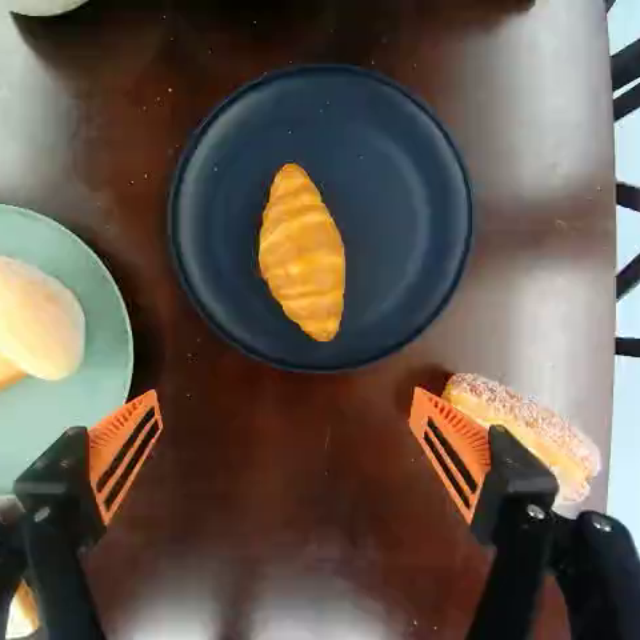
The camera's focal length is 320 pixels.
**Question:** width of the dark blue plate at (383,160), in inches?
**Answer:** 10.1 in

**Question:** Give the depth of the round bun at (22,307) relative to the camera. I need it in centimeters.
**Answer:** 23.3 cm

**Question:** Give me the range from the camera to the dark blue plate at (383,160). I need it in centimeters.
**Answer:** 27.9 cm

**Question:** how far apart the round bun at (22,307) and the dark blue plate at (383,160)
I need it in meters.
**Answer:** 0.314 m

